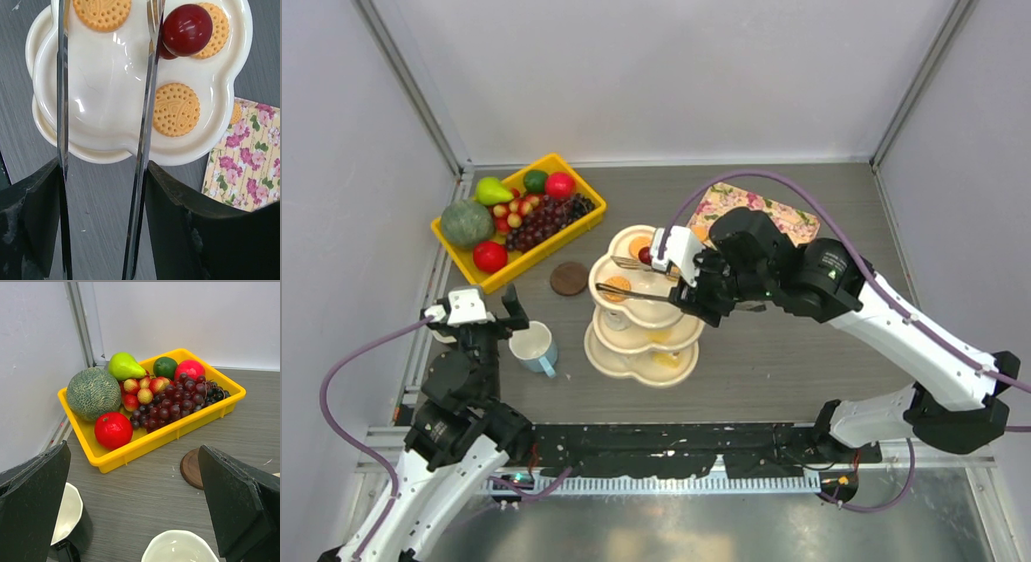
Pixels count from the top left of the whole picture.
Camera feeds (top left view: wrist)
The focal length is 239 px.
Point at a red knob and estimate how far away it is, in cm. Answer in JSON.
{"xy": [188, 30], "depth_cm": 13.1}
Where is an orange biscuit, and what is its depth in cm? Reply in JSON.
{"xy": [102, 6], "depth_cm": 19.1}
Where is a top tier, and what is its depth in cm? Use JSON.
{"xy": [107, 91], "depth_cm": 20.7}
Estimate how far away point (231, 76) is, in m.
0.215
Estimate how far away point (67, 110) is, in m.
0.199
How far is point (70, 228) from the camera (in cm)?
44.9
